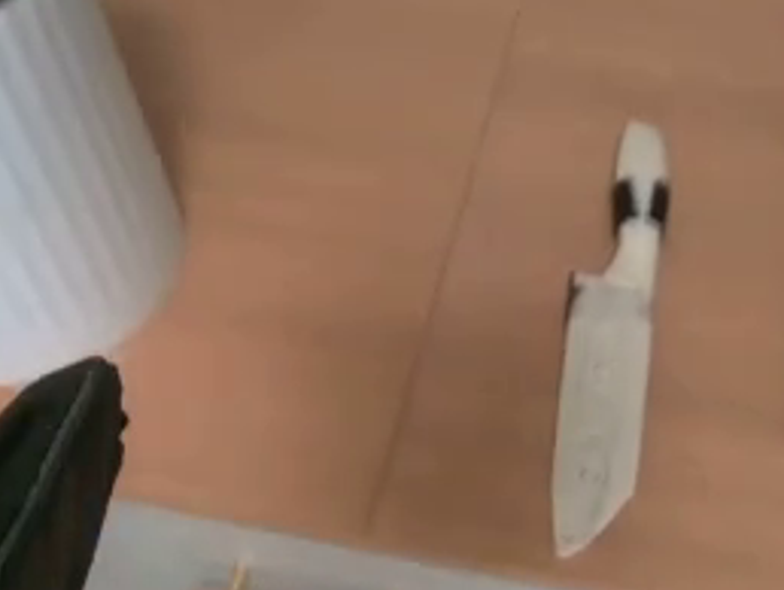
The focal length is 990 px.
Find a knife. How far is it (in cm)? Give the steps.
Pixel: (606, 314)
Endpoints: (566, 335), (648, 344)
Apparent size = √((648 - 566)² + (344 - 335)²) = 82 px
True size ≈ 4.1 cm
Distance = focal length · true size / apparent size = 990 · 4.1 / 82 = 49.5 cm
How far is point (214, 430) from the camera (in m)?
0.492
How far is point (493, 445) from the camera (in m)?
0.484
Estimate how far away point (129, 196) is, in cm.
46.8
